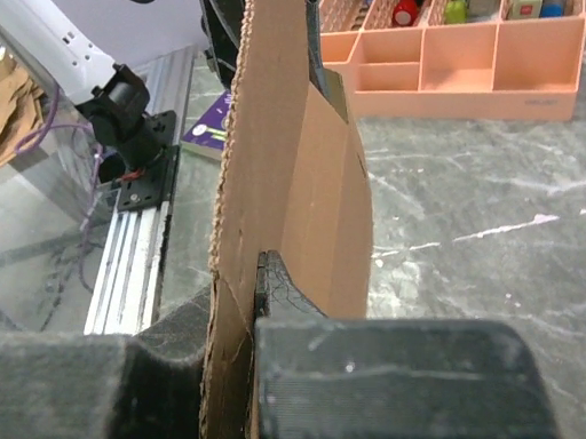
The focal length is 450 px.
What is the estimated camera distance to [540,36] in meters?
0.490

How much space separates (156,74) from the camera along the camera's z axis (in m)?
0.836

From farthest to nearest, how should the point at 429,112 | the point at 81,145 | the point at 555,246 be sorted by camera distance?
the point at 81,145 > the point at 429,112 > the point at 555,246

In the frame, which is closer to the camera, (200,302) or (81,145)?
(200,302)

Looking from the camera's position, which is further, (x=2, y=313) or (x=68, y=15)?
(x=68, y=15)

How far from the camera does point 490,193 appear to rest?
48.1cm

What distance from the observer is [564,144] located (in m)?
0.489

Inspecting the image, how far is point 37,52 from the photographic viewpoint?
502mm

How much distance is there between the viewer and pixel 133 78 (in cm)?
59.4

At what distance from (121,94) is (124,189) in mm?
144

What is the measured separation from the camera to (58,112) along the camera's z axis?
86.8 centimetres

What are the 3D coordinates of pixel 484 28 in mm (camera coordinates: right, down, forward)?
(216, -217, 505)

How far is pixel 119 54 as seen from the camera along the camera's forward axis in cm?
86.5

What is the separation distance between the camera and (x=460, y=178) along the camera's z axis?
19.77 inches

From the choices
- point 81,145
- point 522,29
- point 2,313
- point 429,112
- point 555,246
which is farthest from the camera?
point 81,145

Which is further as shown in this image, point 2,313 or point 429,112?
point 2,313

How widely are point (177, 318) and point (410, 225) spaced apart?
0.425 m

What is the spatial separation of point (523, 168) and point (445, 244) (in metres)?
0.124

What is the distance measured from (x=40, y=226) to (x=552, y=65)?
0.733m

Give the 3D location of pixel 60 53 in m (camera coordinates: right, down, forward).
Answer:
(-0.272, -0.195, 0.506)

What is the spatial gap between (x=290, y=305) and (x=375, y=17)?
2.016 feet

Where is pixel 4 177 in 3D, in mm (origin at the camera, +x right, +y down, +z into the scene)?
(-532, -76, 800)

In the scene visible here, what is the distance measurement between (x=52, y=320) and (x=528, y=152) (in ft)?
1.980
